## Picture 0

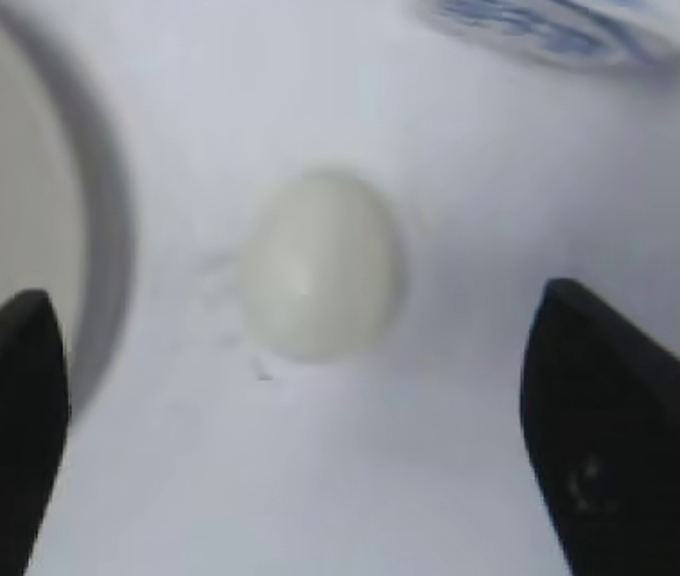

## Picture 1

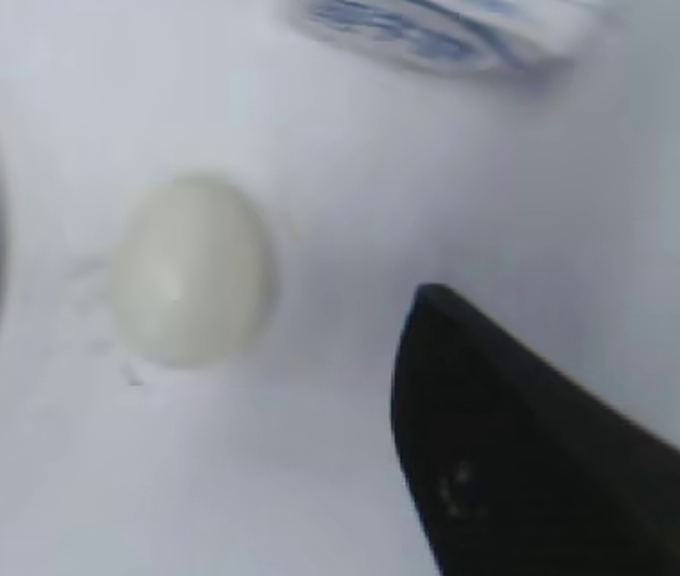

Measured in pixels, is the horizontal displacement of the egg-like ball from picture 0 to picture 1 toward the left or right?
left

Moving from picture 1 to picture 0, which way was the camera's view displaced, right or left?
left

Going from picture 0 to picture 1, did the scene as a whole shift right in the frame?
no

